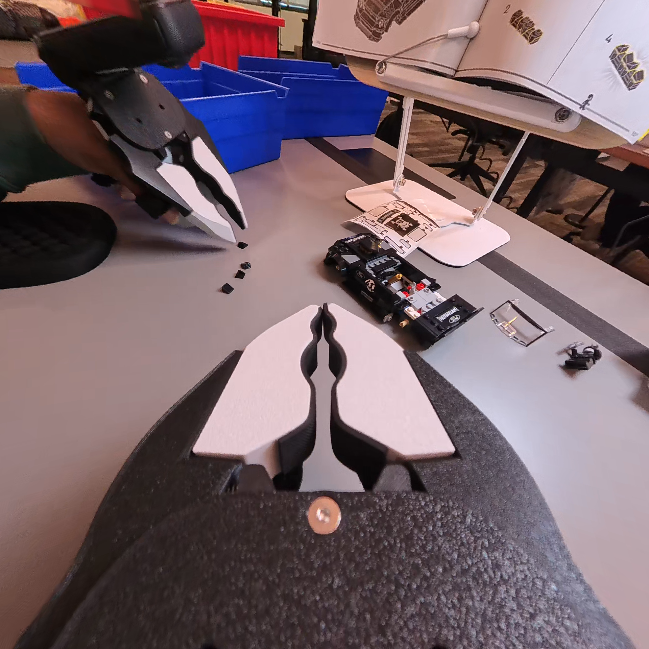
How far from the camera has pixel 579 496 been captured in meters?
0.184

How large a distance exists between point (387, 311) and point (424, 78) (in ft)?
0.814

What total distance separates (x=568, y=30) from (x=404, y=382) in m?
0.327

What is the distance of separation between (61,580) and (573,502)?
293 mm

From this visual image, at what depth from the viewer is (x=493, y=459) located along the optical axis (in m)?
0.062

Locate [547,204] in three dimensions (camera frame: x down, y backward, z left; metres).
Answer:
(-0.822, -1.862, -1.523)

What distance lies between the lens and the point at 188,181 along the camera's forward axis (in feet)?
0.843

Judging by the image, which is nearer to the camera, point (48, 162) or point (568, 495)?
point (568, 495)

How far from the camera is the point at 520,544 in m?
0.049

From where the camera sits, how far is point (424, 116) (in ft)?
13.349

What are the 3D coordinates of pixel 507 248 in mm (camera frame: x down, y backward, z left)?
(-110, -395, -266)

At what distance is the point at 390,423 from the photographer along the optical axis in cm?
7.1

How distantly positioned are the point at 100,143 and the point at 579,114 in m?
0.407

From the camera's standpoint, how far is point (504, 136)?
145.8 centimetres

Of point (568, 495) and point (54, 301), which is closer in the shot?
point (568, 495)

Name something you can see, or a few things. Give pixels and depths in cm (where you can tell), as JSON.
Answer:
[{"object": "instruction booklet", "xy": [491, 38], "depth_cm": 24.3}, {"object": "half-built black car", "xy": [397, 284]}, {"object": "white stand", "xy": [453, 242], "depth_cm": 37.9}]

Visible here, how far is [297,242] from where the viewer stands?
34.2 centimetres

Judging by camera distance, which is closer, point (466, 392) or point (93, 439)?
point (93, 439)
